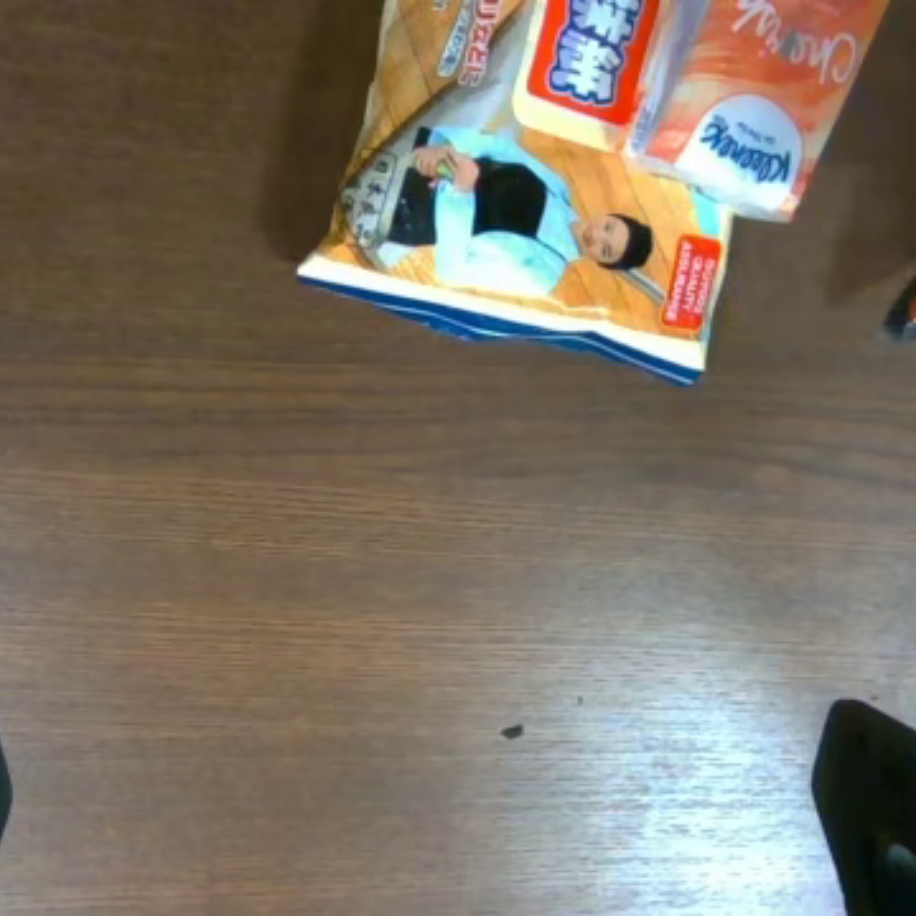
To centre the orange packet seen at [749, 103] in the photo, should the orange packet seen at [749, 103] be slid right or left, as seen from the camera?
A. left
B. right
A.
Assuming grippers parked at each side edge of the image and the closer one picks things up, will the right gripper pick up the orange packet seen at [749, 103]?
A. yes
B. no
A.
